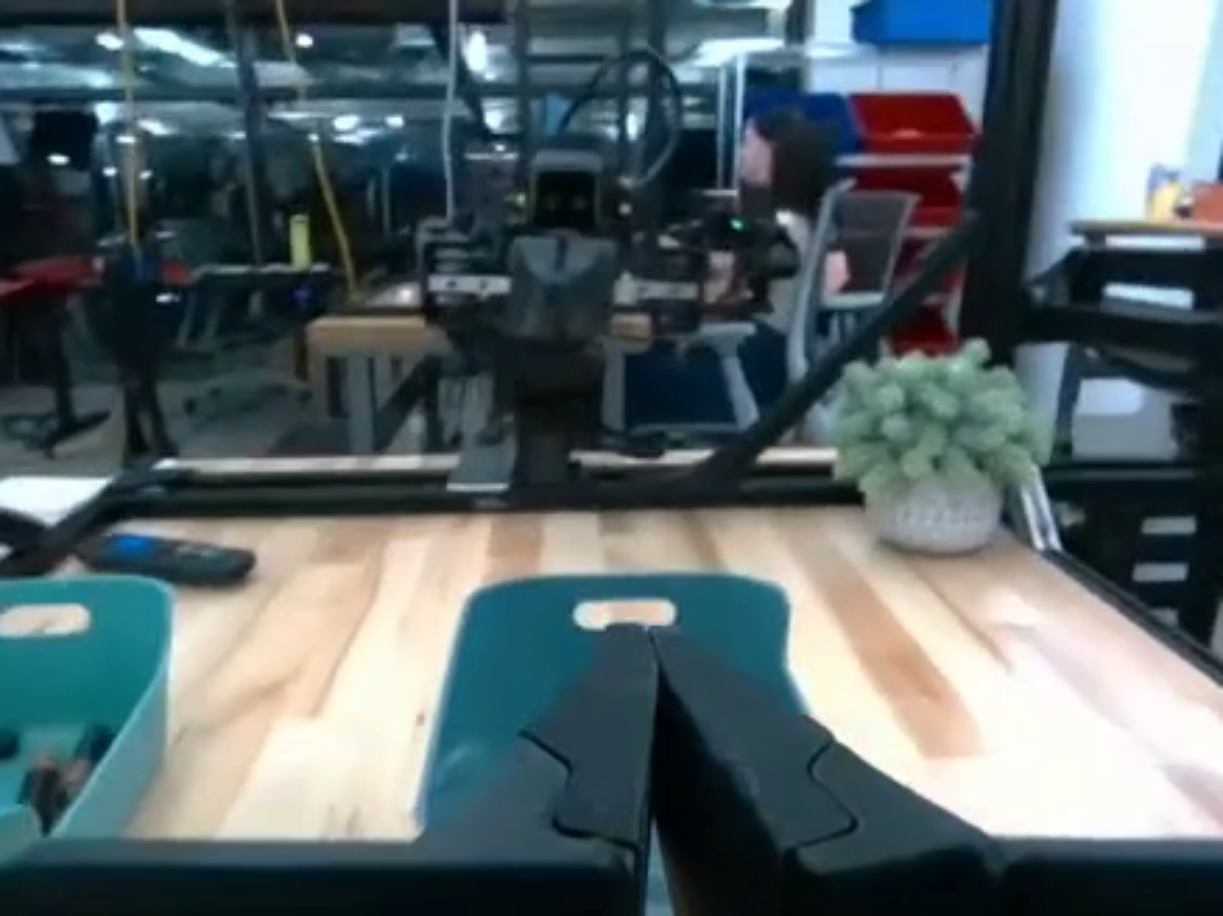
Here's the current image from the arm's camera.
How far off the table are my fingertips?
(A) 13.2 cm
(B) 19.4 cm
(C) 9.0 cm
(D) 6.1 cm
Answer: B
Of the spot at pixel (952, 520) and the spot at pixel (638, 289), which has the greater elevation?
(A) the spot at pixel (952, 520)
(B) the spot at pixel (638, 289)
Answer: B
